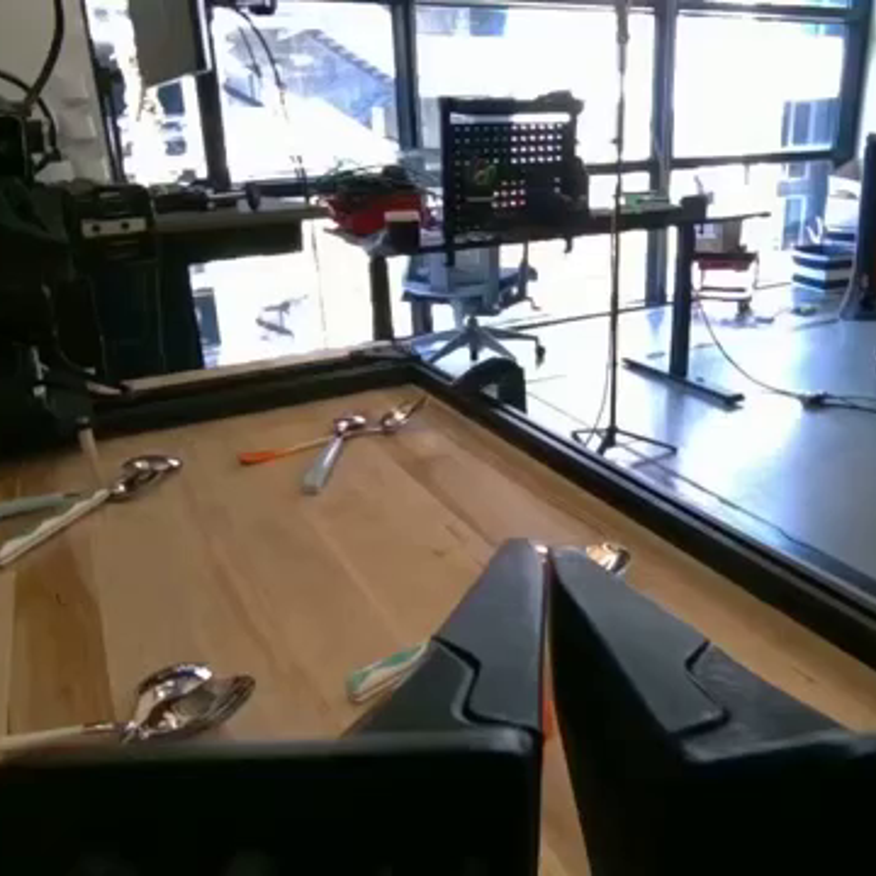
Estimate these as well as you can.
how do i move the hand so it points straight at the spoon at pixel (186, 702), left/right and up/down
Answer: Left: 0.147 m and down: 0.183 m
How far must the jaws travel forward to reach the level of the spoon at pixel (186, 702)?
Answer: Around 0.199 m
